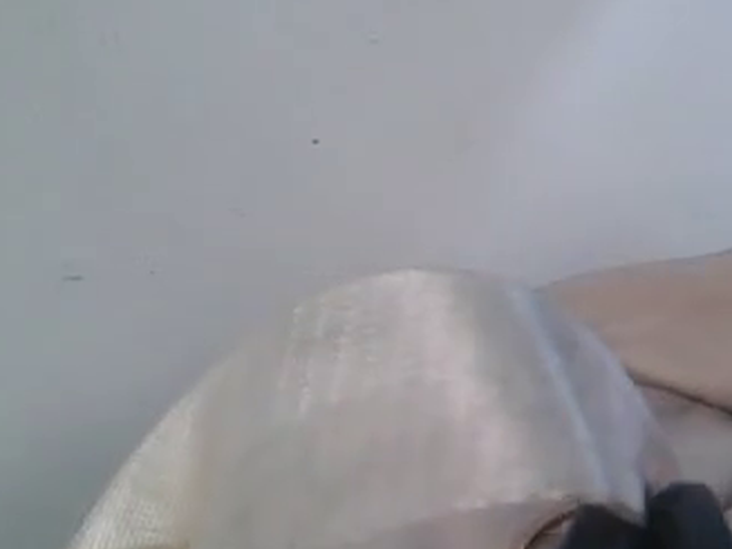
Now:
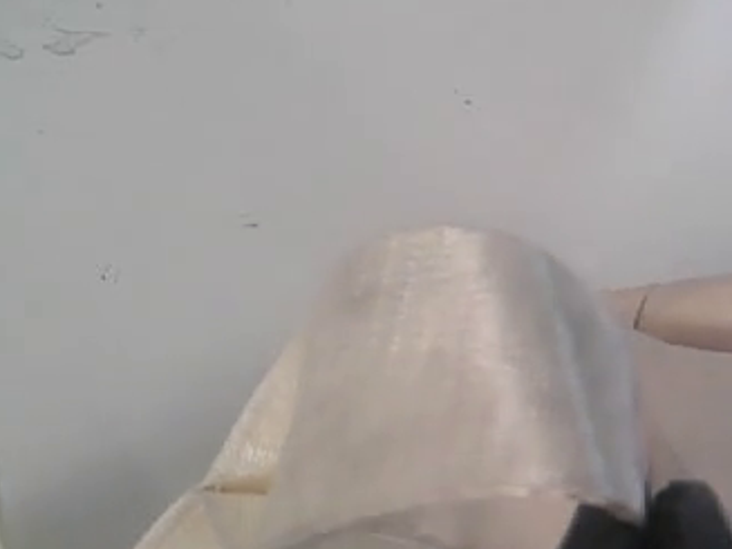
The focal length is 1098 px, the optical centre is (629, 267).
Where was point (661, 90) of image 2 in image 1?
[524, 127]
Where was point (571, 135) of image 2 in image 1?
[432, 174]
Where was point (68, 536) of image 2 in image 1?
out of view
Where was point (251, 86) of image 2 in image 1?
[81, 129]
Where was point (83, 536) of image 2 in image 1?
out of view
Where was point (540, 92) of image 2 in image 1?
[398, 131]
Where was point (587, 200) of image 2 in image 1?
[449, 240]
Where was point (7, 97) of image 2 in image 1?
out of view
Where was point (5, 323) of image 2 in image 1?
out of view
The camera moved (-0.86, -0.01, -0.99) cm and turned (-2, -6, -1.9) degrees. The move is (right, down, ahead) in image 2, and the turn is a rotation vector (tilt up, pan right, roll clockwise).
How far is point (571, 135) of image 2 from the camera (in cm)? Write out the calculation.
Same point in image 1: (432, 174)
Lens distortion: small
Without the rotation = (432, 174) rotated by (2, 6, 1.9) degrees = (552, 132)
Disparity in x = 552 - 571 = -19 px
Pixels from centre = 552 - 629 = -77 px
Depth = (focal length × move right - pixels from centre × move ahead) / disparity = (1098 × (-0.86) - (-77) × (-0.99)) / (-19) = (-944.28 - 76.23) / (-19) = -1020.51 / (-19) = 53.7 cm
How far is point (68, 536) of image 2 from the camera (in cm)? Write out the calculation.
Same point in image 1: out of view, so can't triangulate
Estimated depth ≈ 34.1 cm
